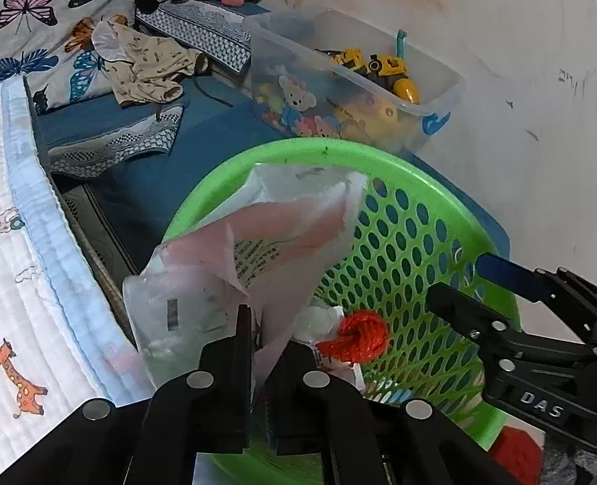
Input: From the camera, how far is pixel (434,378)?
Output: Somewhere near 271mm.
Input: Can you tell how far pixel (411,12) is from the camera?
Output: I'd say 617mm.
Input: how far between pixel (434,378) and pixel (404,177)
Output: About 184mm, straight-line.
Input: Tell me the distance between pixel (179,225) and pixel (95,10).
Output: Around 1013mm.
